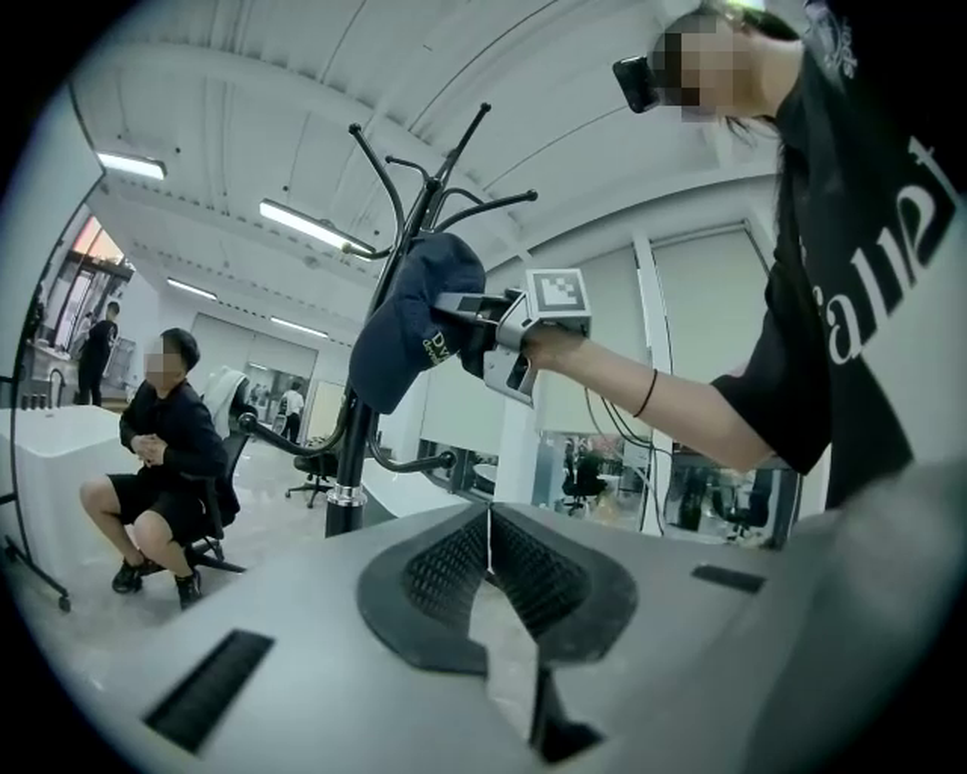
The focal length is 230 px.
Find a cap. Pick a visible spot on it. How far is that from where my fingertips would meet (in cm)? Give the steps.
Where the fingertips would meet: at (503, 491), depth ~ 11.0 cm
Cap: at (404, 339), depth ~ 25.7 cm
Forward = object depth - fingertip depth = 25.7 - 11.0 = 14.7 cm
Right of the fingertips ~ -10.7 cm
Down from the fingertips ~ -11.0 cm
Total distance = sqrt(forward**2 + right**2 + down**2) = sqrt(14.7**2 + (-10.7)**2 + (-11.0)**2) = 21.3 cm
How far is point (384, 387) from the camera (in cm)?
26.0
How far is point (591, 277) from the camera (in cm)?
168.3
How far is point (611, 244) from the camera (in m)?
1.536
